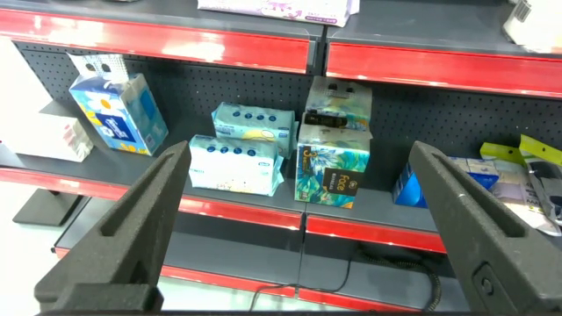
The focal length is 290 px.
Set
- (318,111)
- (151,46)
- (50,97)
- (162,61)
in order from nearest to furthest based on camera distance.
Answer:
(151,46)
(318,111)
(162,61)
(50,97)

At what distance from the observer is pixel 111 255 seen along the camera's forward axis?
73 millimetres

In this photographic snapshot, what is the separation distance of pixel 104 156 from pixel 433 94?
851mm

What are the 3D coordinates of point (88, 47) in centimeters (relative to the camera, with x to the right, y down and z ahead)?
(-27.1, -15.9, 40.1)

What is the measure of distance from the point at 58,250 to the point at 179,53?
3.477ft

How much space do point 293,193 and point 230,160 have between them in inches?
6.58

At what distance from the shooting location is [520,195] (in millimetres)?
641

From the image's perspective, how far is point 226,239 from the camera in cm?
99.1

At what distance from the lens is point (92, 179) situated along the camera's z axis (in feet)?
2.344

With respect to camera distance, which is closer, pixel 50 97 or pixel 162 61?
pixel 162 61

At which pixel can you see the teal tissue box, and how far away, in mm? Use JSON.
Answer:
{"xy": [334, 162], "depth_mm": 544}

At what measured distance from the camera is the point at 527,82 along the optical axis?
32.5 cm

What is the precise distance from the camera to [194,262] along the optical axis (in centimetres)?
94.4

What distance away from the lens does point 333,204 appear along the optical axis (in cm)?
64.3

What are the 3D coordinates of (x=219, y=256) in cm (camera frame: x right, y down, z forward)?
(-20.4, 31.6, 95.4)

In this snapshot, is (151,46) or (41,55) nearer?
(151,46)

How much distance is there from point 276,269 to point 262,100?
53.1cm

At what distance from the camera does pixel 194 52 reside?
37.2 cm
